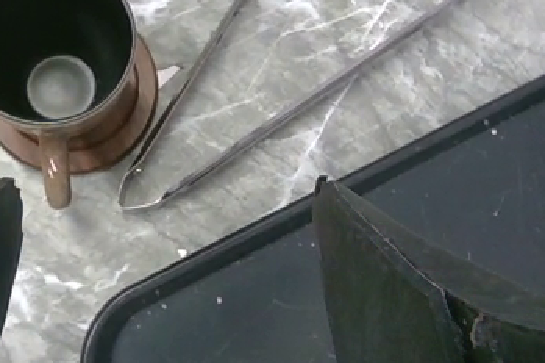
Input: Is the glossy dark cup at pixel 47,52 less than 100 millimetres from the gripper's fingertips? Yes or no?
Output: No
